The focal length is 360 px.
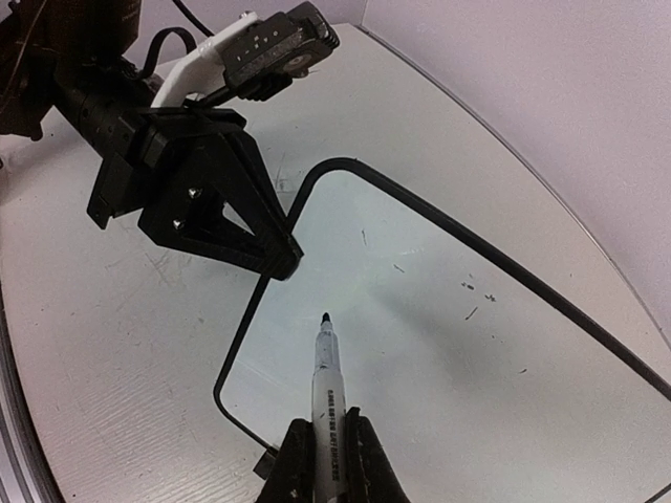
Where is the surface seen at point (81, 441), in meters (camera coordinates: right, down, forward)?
(-0.215, 0.164, 0.234)

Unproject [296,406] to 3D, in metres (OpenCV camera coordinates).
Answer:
(-0.021, 0.102, 0.226)

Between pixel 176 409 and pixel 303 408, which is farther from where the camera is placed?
pixel 176 409

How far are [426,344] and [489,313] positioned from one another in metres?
0.035

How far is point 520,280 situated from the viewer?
141 millimetres

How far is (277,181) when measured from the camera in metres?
0.407

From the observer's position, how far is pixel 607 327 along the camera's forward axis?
373mm

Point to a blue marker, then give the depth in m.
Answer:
[326, 383], 0.103 m

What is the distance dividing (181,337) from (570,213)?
0.569 meters

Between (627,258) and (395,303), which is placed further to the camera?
(627,258)

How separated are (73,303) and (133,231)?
3.95 inches

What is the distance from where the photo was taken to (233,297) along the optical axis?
0.329 meters

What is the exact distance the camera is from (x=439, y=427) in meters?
0.178

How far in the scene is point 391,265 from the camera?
0.559 feet

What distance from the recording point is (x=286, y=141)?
0.444m

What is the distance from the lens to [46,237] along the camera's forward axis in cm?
32.5

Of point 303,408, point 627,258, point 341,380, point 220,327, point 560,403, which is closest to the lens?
point 341,380

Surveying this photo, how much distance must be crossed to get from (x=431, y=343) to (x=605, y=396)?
9.8 centimetres
